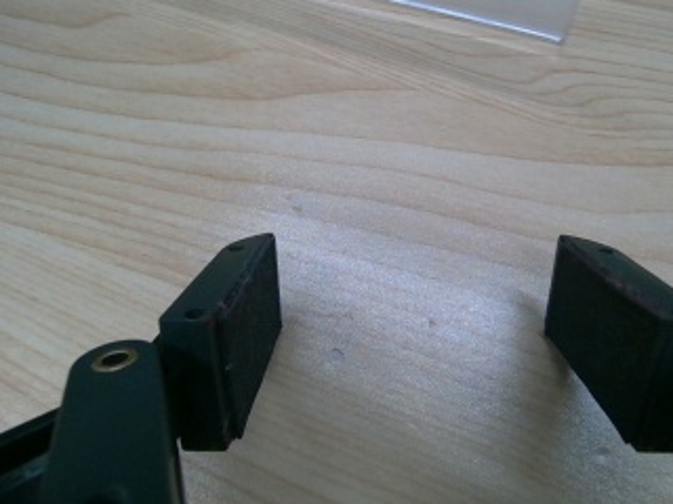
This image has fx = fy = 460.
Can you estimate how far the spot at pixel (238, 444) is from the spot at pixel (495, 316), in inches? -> I get 2.5 in.
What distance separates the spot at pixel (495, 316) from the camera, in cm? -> It's 10.4 cm away.
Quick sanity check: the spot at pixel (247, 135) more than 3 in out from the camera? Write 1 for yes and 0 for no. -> 1
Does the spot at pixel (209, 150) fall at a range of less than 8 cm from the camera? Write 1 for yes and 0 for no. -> 0
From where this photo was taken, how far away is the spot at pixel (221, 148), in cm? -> It's about 13.5 cm away.
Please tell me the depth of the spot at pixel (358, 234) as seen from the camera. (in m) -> The depth is 0.117 m.
